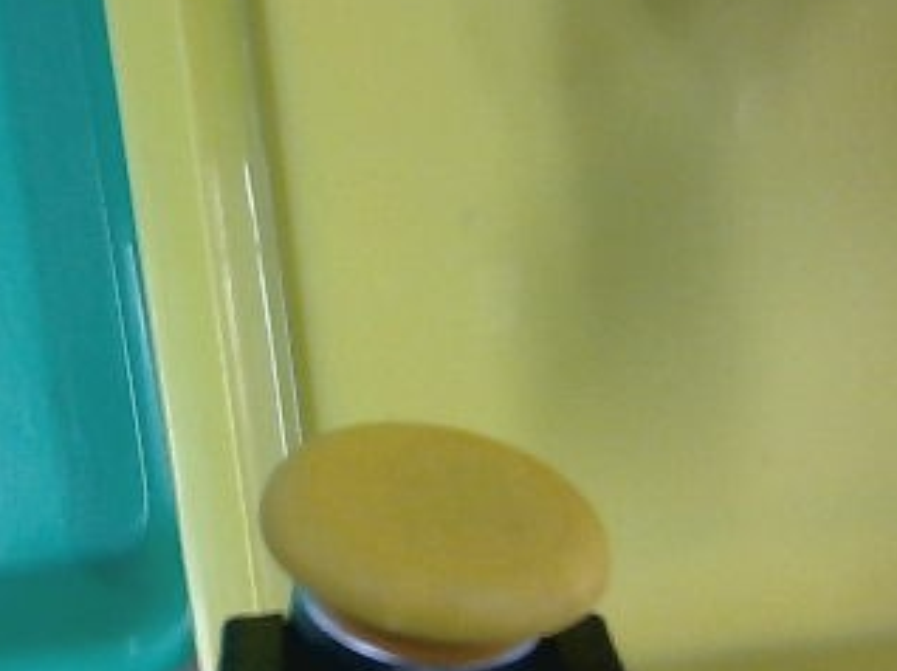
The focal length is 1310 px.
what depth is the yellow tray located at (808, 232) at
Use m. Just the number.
0.280
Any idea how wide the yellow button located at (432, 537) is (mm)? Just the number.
40
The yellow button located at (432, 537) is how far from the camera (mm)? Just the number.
148
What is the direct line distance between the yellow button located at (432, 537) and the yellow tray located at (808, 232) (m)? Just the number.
0.164
